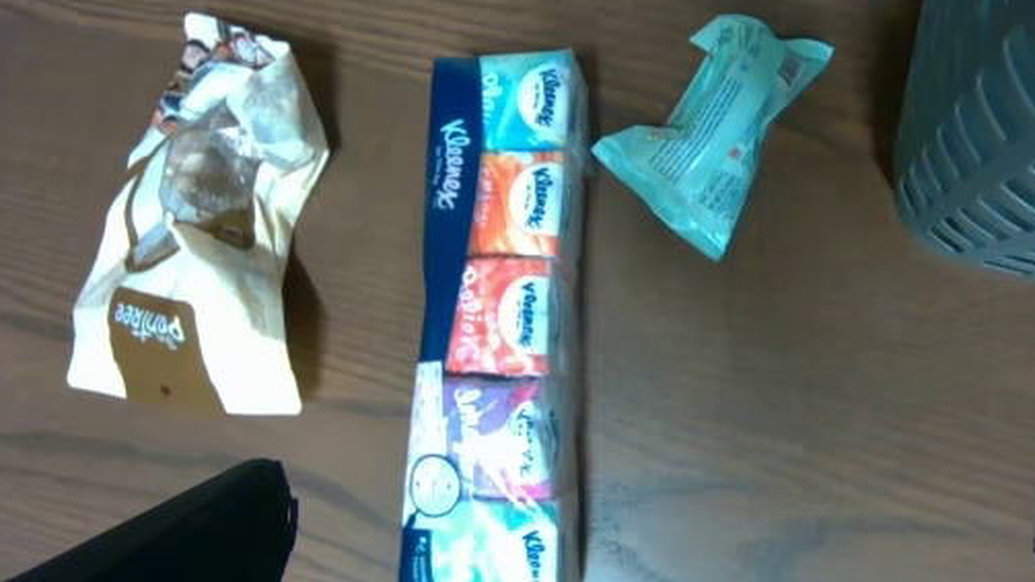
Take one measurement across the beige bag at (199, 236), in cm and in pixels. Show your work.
True span ~ 22.3 cm
Opposite edges: (181, 405), (224, 23)
Apparent span = sqrt((224 - 181)**2 + (405 - 23)**2) = 384 px
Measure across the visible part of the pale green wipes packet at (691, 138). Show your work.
True span ~ 11.1 cm
Opposite edges: (652, 211), (756, 20)
Apparent span = sqrt((756 - 652)**2 + (211 - 20)**2) = 217 px
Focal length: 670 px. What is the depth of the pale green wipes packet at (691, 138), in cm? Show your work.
Distance = focal length * true span / apparent span = 670 * 11.1 / 217 = 34.3 cm
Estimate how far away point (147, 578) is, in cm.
7.0
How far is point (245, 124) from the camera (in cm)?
33.6
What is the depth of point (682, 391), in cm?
35.1
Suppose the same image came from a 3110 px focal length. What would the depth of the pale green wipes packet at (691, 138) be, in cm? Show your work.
Distance = focal length * true span / apparent span = 3110 * 11.1 / 217 = 159.1 cm
